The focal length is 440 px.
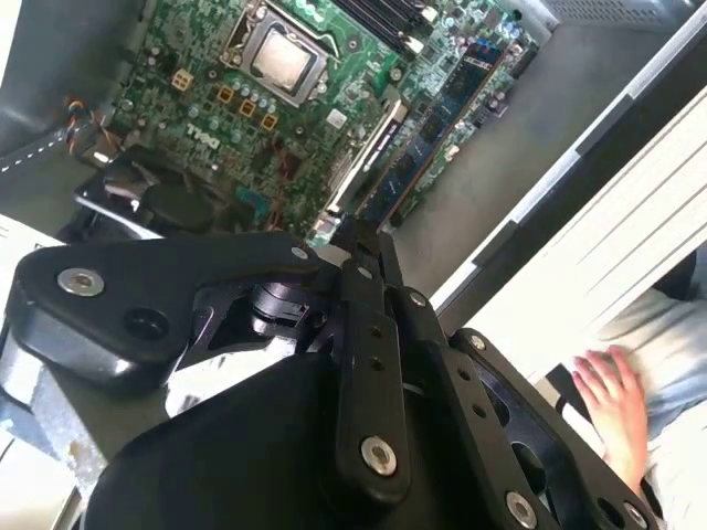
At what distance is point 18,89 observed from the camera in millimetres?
203

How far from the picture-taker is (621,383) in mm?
806

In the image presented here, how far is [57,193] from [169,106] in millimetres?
122

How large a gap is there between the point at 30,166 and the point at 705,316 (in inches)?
41.40

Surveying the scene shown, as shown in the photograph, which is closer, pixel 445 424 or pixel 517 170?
pixel 445 424

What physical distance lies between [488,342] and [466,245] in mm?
185

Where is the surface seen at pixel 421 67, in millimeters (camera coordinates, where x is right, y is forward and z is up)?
(52, 330, 149)

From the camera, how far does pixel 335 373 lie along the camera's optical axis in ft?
0.266

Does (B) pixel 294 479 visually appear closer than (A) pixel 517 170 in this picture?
Yes

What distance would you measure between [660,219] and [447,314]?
31.6 cm

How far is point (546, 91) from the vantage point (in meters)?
0.297

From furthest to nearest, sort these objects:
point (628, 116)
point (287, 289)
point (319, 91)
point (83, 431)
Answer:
point (319, 91) → point (628, 116) → point (287, 289) → point (83, 431)

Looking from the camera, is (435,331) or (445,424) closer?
(445,424)

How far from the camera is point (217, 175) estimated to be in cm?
36.1

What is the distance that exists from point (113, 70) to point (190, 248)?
0.295 metres

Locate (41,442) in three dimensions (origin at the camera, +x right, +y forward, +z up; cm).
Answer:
(-5.4, 7.6, -3.1)

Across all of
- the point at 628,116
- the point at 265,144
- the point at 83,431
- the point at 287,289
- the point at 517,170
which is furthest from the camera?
the point at 265,144

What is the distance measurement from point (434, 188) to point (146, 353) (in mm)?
335

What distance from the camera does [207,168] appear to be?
0.358 metres

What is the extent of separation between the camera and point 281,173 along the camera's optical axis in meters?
0.367

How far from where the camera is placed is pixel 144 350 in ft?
0.215

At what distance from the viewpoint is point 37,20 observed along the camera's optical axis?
0.618 ft

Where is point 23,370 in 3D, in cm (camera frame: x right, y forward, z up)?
(-5.2, 6.8, -1.7)
